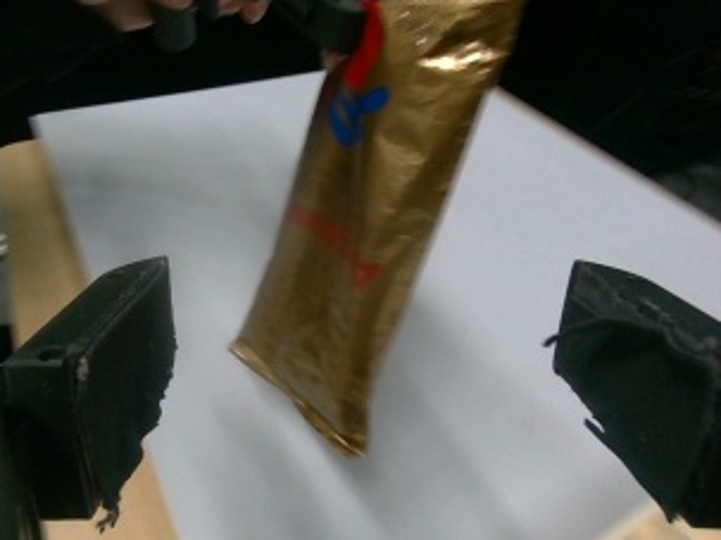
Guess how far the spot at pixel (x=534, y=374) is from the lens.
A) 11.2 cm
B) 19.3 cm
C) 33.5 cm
C

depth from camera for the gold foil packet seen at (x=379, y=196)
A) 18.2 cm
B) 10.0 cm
A

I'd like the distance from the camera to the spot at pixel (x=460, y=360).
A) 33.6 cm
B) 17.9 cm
A

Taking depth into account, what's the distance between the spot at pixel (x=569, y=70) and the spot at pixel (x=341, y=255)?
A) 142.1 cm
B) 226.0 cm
A

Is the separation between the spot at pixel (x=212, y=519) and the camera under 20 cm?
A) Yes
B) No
B

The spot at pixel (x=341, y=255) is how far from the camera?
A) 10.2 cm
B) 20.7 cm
B

